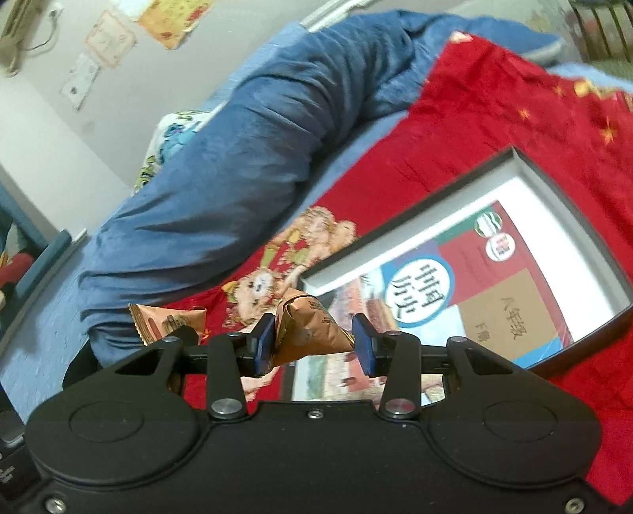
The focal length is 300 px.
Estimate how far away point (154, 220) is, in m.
0.584
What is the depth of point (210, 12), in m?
0.789
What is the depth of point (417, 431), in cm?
4.7
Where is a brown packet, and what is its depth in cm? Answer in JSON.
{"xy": [306, 329], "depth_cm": 12.9}
